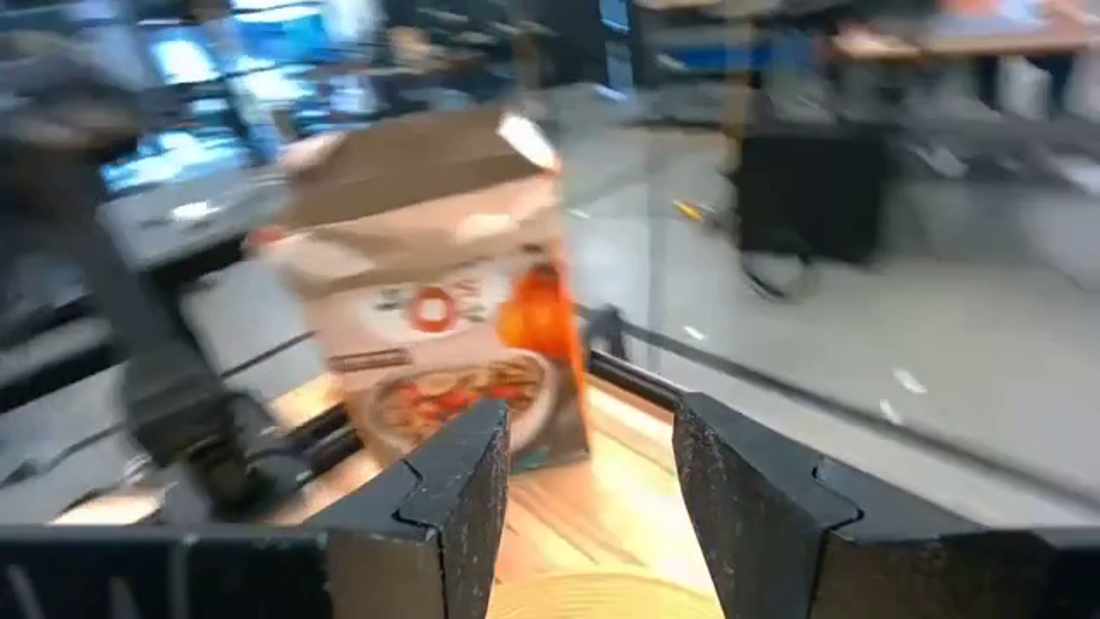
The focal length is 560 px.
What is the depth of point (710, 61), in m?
4.380
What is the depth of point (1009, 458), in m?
1.454
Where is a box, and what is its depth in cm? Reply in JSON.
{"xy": [418, 250], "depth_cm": 37.2}
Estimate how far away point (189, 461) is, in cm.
51.5
